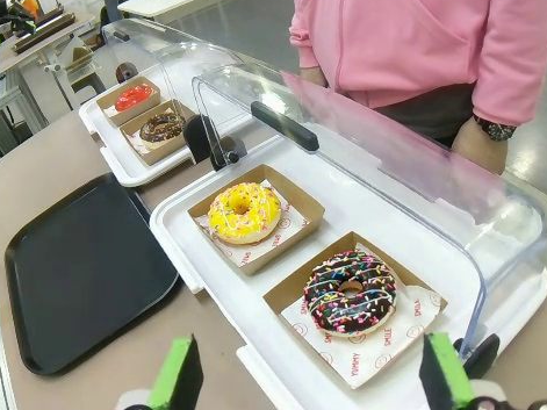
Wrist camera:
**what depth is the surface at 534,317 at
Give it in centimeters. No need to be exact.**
About 36 centimeters

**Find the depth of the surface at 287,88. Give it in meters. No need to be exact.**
About 0.44 meters

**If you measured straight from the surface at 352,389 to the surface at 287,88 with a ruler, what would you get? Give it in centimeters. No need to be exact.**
About 31 centimeters

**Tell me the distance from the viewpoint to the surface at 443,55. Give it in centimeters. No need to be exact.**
About 52 centimeters

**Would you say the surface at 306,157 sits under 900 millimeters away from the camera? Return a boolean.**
True

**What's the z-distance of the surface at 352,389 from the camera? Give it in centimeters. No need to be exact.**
About 36 centimeters

